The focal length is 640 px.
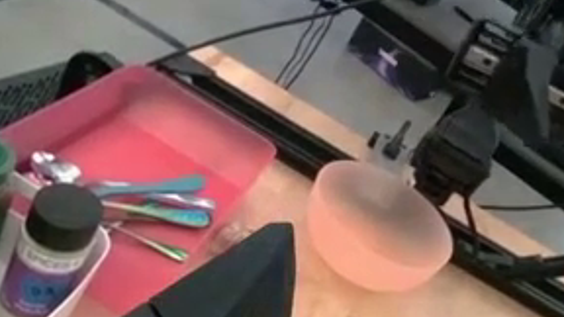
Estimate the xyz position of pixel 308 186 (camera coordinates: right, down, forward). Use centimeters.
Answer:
(3.6, 3.5, 80.0)

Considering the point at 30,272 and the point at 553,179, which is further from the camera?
the point at 553,179

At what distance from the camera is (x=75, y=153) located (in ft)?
2.166

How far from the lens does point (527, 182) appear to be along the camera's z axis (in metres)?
1.048

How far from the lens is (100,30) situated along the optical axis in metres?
2.635

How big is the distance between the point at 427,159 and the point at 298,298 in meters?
0.256

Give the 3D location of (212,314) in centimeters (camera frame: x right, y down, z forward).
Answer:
(-0.8, 1.8, 7.5)

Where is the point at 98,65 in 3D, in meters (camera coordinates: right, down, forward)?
(-0.202, -0.105, 0.742)

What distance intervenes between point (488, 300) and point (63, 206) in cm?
53.5

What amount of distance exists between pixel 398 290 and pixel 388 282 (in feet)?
0.055

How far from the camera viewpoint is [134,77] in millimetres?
722

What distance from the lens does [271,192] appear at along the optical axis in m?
0.755

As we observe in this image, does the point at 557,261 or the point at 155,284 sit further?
the point at 557,261

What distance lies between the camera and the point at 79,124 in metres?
0.667

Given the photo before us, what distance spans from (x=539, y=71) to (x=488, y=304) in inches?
17.49

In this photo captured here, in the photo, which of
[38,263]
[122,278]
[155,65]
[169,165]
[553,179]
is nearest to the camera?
[38,263]

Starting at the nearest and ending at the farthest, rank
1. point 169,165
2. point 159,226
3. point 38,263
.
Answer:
point 38,263, point 159,226, point 169,165

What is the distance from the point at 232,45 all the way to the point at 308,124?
7.223ft

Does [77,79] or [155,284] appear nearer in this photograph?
[155,284]

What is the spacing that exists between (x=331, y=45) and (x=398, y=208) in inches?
114.72

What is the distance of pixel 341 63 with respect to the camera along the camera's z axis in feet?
11.368

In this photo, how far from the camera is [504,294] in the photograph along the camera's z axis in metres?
0.790

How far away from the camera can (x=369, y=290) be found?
687 millimetres
